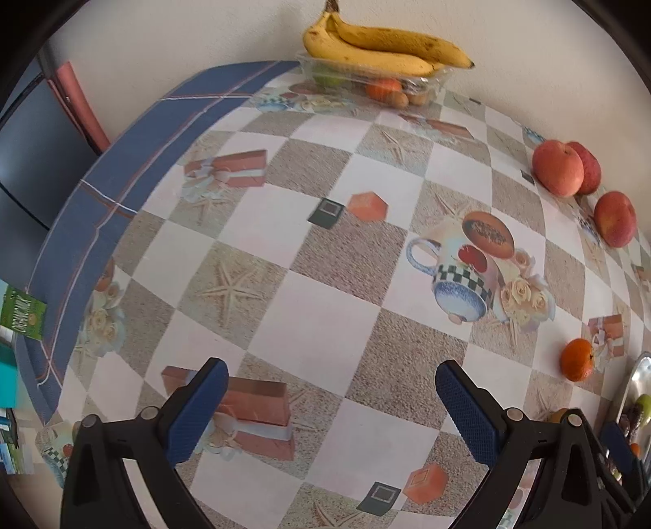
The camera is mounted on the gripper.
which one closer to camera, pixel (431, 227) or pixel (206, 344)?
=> Pixel (206, 344) is closer.
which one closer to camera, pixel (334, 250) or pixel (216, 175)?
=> Pixel (334, 250) is closer.
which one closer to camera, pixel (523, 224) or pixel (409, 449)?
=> Pixel (409, 449) is closer.
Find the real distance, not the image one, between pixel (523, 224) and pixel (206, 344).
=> About 275 mm, straight-line.
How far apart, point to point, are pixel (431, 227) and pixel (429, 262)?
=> Somewhere around 31 mm.
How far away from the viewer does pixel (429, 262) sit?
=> Looks like 164 mm.
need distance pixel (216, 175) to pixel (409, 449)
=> Roughly 266 mm in a straight line.
